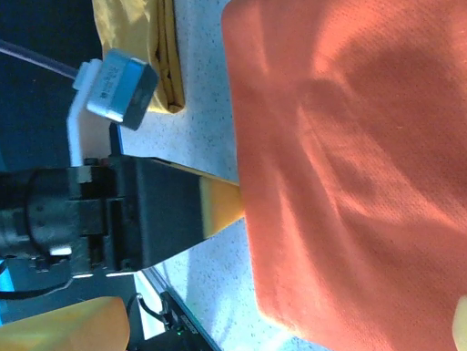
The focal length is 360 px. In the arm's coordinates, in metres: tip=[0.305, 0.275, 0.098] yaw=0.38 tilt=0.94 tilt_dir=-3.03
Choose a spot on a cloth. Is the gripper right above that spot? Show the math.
Cloth: pixel (403, 87)
Spot straight below the gripper: (438, 244)
Offset right in the image ≈ -0.018 m
Offset up in the image ≈ 0.057 m
Image right, in the arm's axes = (cos(yaw), sin(yaw)) = (cos(0.38), sin(0.38)) = (0.929, 0.371)
Image up, in the arm's axes = (-sin(yaw), cos(yaw)) = (-0.371, 0.929)
Move = offset right · image right + offset up · image up = -0.018 · (0.929, 0.371) + 0.057 · (-0.371, 0.929) = (-0.038, 0.046) m
Target = tip + move = (0.305, 0.275) + (-0.038, 0.046) = (0.267, 0.321) m
Length of the move = √((-0.038)² + 0.046²) = 0.060 m
Lined up (within 0.02 m)? 0.060 ≥ 0.02, so no
